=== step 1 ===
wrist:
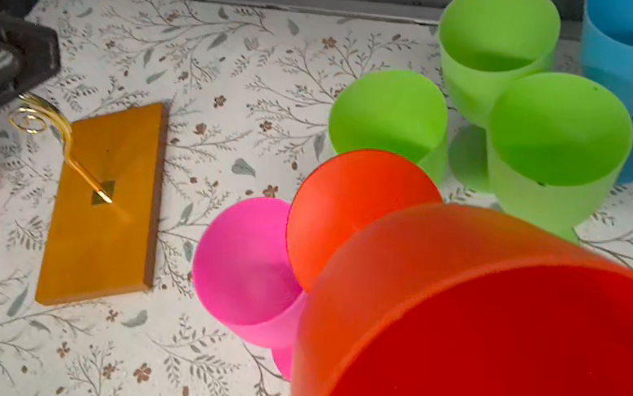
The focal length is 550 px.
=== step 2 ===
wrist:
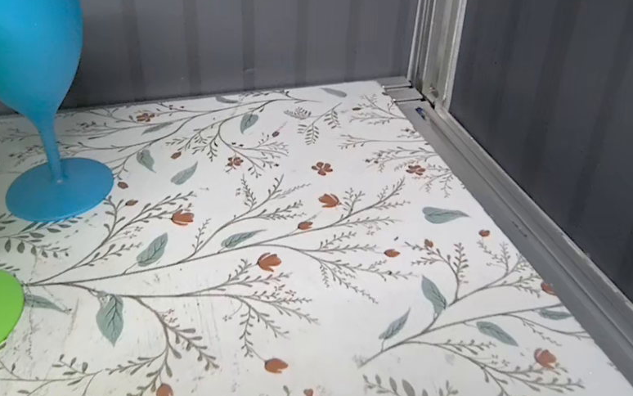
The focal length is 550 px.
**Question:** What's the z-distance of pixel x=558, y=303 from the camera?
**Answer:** Approximately 0.337m

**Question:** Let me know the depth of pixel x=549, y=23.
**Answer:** Approximately 0.438m

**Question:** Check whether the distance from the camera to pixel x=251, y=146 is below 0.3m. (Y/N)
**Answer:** N

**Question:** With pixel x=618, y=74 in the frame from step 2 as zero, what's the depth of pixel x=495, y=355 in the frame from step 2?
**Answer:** Approximately -0.072m

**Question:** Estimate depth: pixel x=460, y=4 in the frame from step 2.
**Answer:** Approximately 0.558m

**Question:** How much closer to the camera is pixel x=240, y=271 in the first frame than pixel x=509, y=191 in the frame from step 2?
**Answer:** 0.072m

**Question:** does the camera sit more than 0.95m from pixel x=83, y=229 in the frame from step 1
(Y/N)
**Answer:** N

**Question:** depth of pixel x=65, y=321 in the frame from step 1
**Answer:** Approximately 0.558m

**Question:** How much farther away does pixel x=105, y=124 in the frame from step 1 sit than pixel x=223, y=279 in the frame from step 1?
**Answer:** Approximately 0.256m

